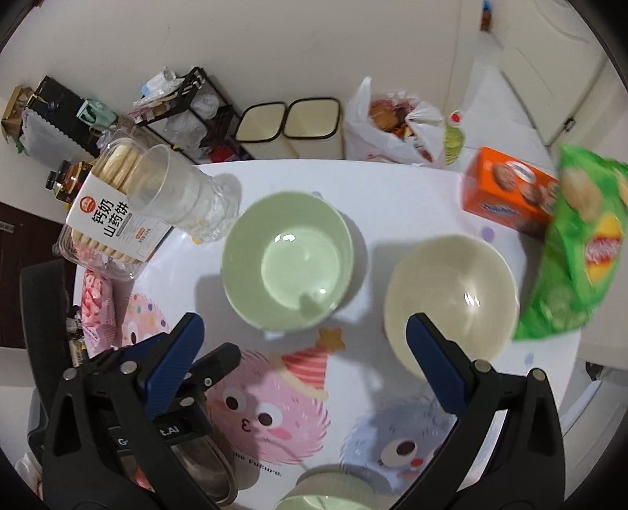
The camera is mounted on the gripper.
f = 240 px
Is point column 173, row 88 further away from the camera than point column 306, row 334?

Yes

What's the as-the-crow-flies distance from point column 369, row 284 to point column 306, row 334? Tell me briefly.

Around 8.1 cm, point to point.

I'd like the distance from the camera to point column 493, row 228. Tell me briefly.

Close to 19.4 cm.

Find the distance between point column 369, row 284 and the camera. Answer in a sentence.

I'd estimate 22.5 cm.

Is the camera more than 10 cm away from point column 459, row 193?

Yes

